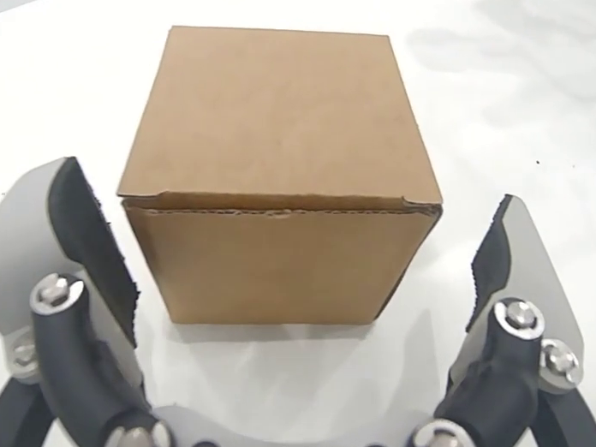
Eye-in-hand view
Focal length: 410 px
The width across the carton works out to 3 inches.
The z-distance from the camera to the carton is 4 inches.
